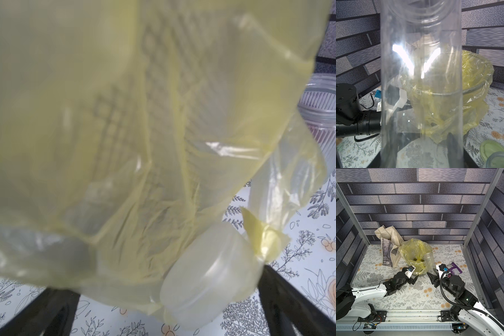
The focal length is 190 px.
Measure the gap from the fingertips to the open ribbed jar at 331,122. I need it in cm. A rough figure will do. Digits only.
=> 20
